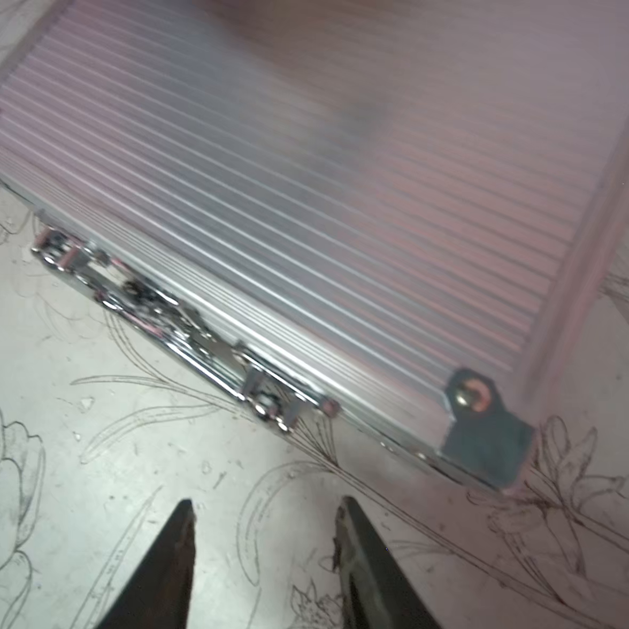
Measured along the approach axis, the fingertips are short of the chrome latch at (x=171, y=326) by 2.1 inches.
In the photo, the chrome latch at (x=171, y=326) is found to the left of the gripper.
